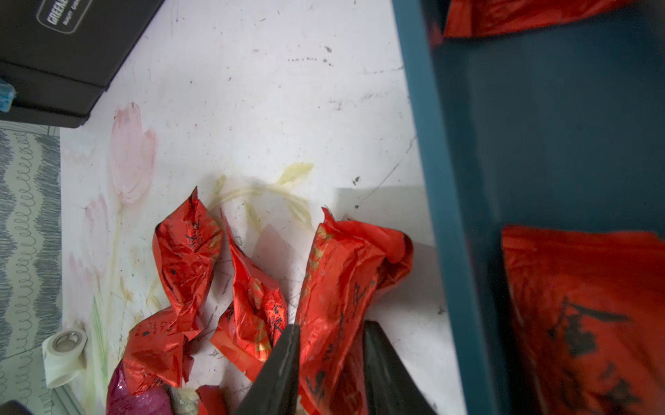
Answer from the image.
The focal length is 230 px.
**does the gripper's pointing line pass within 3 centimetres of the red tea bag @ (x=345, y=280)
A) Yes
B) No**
A

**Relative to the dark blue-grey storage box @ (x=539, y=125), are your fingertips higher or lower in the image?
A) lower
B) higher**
A

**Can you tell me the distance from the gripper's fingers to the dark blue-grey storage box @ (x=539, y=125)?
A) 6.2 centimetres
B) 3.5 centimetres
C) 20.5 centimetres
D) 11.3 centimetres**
D

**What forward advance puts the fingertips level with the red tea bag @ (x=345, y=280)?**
1.1 centimetres

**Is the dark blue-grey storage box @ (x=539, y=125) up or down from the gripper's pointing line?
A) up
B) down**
A

